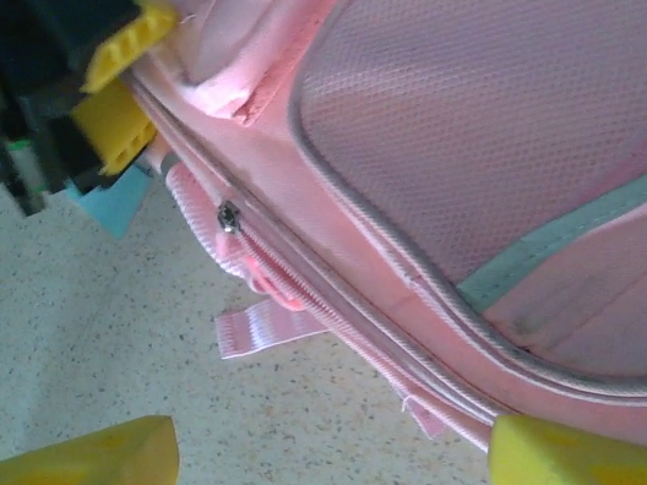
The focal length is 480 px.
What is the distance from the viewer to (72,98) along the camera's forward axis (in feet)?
0.582

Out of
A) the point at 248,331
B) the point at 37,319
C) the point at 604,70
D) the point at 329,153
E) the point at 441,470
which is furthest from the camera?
the point at 37,319

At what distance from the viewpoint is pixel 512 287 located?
130mm

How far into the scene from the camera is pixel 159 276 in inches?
12.46

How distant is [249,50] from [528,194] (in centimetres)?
10.3

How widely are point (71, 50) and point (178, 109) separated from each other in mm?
42

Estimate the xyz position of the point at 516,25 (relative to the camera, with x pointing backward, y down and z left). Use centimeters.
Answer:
(-13.3, -6.0, -5.3)

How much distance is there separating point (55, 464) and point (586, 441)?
0.273 ft

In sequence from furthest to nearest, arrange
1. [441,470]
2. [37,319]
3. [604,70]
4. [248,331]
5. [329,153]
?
[37,319] → [248,331] → [441,470] → [329,153] → [604,70]

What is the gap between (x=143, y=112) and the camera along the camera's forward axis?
22.2cm

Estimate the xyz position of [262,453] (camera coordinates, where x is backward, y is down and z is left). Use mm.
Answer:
(-262, 118, 34)

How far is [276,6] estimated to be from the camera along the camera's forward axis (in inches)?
6.32

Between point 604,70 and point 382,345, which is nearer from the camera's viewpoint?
point 604,70

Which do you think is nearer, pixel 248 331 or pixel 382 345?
pixel 382 345

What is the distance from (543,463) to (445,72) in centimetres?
10.6

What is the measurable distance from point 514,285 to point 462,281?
14mm

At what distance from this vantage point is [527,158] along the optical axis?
13.0cm

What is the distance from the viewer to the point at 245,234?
0.598 feet

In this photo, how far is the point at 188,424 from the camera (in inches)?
11.35

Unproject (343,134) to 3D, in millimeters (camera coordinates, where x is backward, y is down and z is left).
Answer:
(-150, -33, -6)

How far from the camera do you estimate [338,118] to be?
0.494 ft

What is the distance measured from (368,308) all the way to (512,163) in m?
0.063
